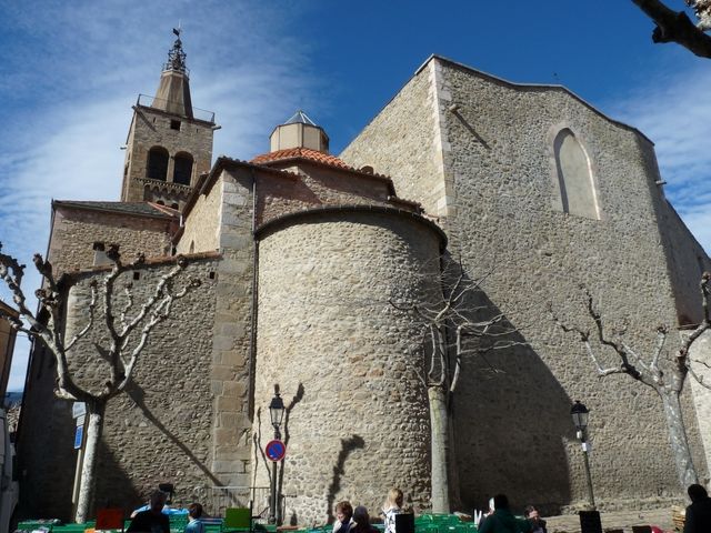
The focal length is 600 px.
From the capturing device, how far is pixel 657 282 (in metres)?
20.0

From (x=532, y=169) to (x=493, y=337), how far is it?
6.25m

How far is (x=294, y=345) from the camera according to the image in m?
12.2

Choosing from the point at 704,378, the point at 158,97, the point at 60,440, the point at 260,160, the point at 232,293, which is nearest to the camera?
the point at 60,440

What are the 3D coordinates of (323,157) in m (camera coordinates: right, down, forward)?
(-0.92, -3.18, 17.33)

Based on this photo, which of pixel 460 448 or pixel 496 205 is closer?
pixel 460 448

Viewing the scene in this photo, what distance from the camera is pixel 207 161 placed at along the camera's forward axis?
1248 inches

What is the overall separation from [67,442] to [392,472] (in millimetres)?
6207

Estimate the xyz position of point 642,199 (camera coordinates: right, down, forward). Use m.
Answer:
(10.28, -2.41, 21.38)

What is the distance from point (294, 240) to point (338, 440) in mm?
4437

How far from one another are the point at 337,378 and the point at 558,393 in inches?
287

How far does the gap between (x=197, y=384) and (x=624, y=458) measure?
38.3ft

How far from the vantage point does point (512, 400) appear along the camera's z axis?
14875mm

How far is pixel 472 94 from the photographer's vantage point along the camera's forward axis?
61.0 ft

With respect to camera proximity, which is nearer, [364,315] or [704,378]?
[364,315]

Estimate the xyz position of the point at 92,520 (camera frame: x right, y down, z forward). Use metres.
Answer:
(-4.18, 4.04, 9.51)

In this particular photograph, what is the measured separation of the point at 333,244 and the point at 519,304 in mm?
6286

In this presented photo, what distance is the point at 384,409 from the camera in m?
11.3

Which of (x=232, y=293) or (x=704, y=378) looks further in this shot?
(x=704, y=378)

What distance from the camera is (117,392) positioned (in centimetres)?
972

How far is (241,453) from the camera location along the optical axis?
12312 millimetres

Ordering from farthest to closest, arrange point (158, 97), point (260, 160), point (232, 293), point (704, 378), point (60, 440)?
1. point (158, 97)
2. point (704, 378)
3. point (260, 160)
4. point (232, 293)
5. point (60, 440)

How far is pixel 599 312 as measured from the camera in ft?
58.9
